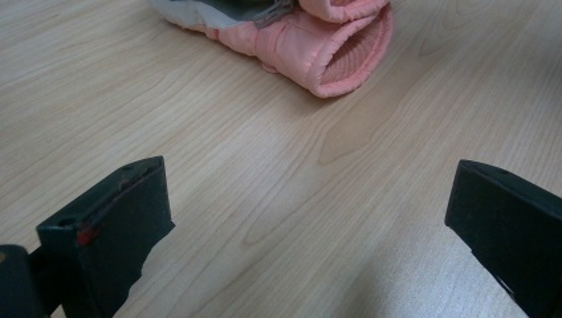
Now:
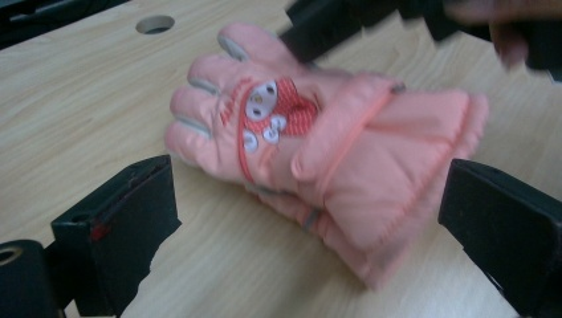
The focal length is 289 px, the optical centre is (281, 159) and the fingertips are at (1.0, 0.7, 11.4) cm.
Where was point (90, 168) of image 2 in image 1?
[54, 51]
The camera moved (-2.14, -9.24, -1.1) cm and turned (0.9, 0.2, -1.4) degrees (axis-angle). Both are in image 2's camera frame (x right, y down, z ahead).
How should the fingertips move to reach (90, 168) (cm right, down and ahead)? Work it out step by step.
Same point in image 1: (54, 51)
Lens distortion: small
Corrected for the turn = (54, 51) rotated by (-0.9, -0.2, 1.4) degrees = (56, 50)
Shift in y = 50 - 168 = -118 px
Pixels from centre = 50 - 159 = -109 px
Depth = (focal length × move down - pixels from centre × move ahead) / shift = (289 × (-9.24) - (-109) × (-1.1)) / (-118) = (-2670.36 - 119.9) / (-118) = -2790.26 / (-118) = 23.6 cm
Right of the camera = (x - centre x) × depth / focal length = (90 - 281) × 23.6 / 289 = -15.6 cm
Down from the camera = (y - centre y) × depth / focal length = (168 - 159) × 23.6 / 289 = 0.7 cm
Offset = (right, down, depth) - fingertips = (-15.6, 0.7, 23.6) - (1.0, 0.7, 11.4) = (-16.6, 0.0, 12.2) cm
Between the fingers? no
